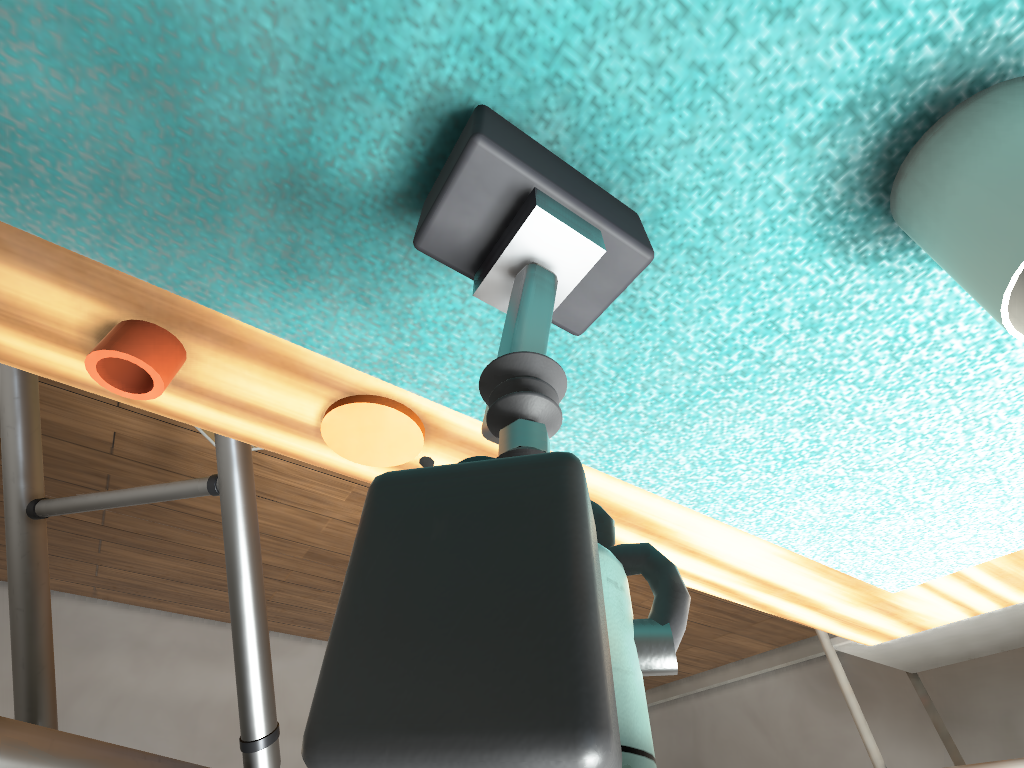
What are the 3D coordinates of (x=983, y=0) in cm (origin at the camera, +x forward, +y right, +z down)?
(19.2, 18.8, -15.3)

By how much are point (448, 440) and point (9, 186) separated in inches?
11.50

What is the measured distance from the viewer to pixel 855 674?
2704 millimetres

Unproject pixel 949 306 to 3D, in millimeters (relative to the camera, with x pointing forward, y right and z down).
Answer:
(296, 269, -48)

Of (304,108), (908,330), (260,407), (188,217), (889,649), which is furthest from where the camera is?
(889,649)

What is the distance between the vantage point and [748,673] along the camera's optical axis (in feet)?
10.255

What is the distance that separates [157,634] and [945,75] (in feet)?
11.094

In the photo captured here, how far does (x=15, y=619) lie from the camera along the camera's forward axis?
32.32 inches

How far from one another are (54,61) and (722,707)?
4.154m

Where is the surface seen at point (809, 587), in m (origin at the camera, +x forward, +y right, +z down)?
(0.604, 0.373, 0.255)

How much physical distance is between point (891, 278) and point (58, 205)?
0.459 m

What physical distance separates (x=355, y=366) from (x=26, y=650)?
3.238 ft

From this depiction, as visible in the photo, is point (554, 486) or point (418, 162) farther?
point (418, 162)

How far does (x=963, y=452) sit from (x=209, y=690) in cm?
322.3

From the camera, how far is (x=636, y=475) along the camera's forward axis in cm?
41.9

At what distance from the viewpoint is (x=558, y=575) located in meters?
0.054

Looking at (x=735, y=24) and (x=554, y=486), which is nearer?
(x=554, y=486)

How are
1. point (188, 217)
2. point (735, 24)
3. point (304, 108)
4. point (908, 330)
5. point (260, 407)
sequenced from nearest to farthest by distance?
point (735, 24) < point (304, 108) < point (188, 217) < point (908, 330) < point (260, 407)

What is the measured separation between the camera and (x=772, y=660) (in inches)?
119.46

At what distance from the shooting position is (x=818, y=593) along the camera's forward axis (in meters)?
0.617

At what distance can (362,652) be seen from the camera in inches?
2.09

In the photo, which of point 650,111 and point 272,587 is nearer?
point 650,111

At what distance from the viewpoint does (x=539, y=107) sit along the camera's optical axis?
218 millimetres
